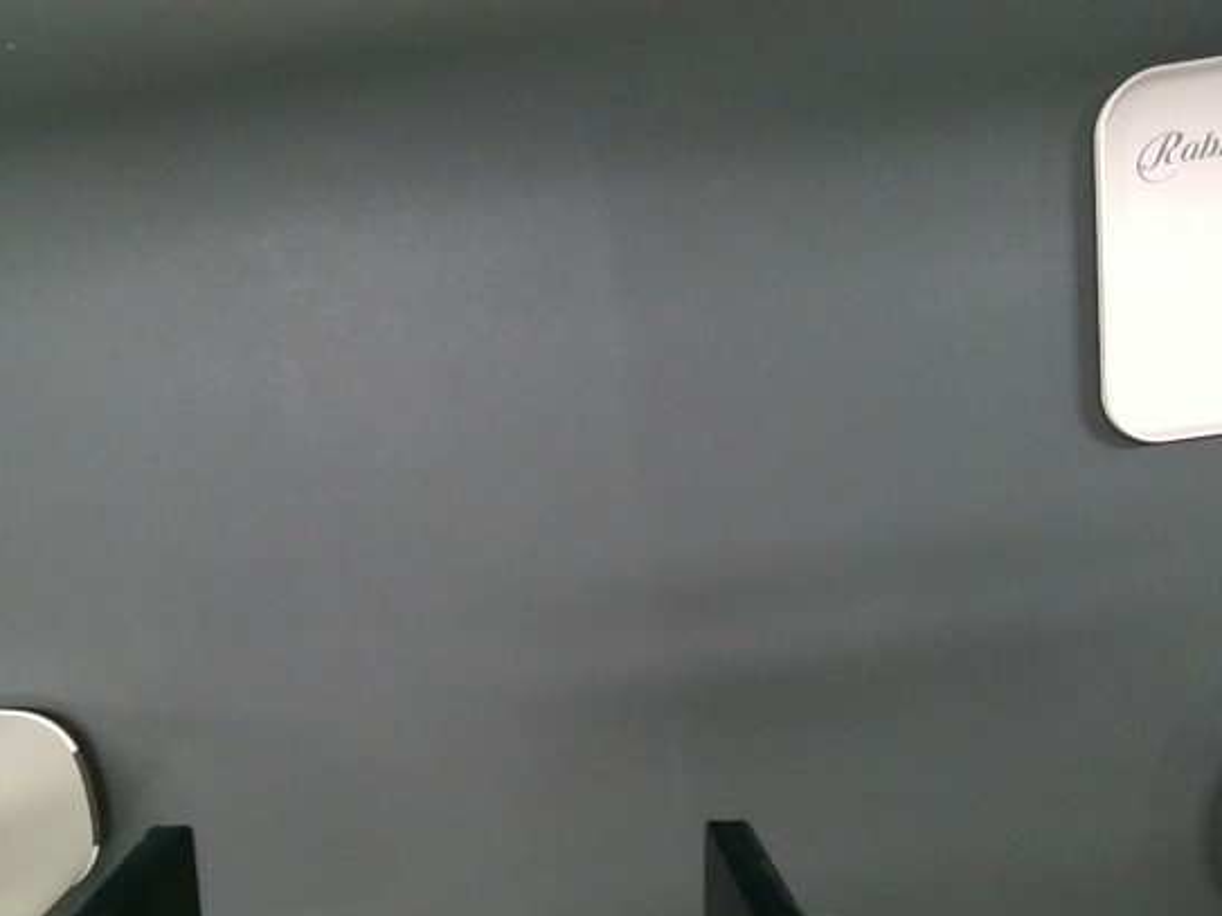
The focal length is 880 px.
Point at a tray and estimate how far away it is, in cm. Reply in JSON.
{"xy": [1166, 271], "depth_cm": 53.7}
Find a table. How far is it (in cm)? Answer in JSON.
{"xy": [451, 903], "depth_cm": 62.0}
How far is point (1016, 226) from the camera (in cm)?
53.5
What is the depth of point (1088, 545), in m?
0.567
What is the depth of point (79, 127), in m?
0.537
